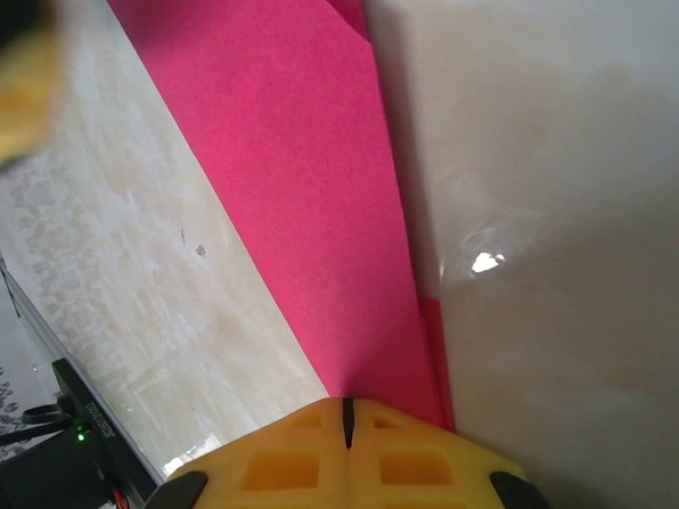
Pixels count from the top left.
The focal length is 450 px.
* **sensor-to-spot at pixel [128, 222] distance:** 160 mm
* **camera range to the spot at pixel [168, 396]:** 196 mm
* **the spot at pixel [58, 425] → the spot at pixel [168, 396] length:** 215 mm
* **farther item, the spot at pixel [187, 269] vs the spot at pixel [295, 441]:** The spot at pixel [187, 269]
